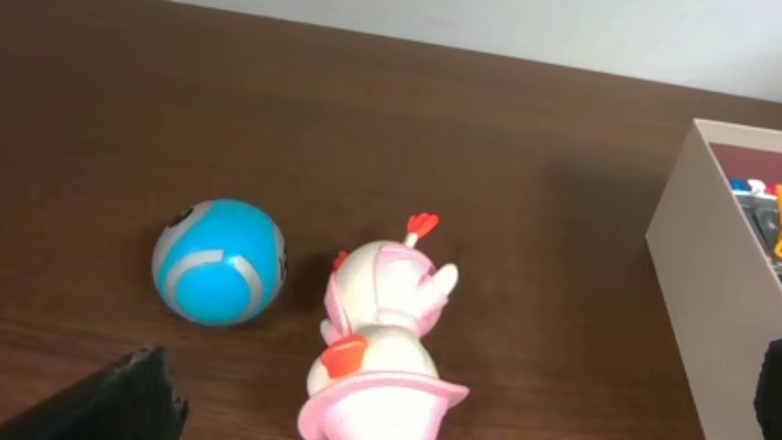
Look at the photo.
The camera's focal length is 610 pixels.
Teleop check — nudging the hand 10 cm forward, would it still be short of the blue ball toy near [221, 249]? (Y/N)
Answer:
Y
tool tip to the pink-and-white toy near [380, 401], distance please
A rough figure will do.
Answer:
Around 15 cm
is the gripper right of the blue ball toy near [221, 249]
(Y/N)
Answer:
Y
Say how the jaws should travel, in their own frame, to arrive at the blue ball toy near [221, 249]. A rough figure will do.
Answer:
11 cm to the left, 8 cm down, 15 cm forward
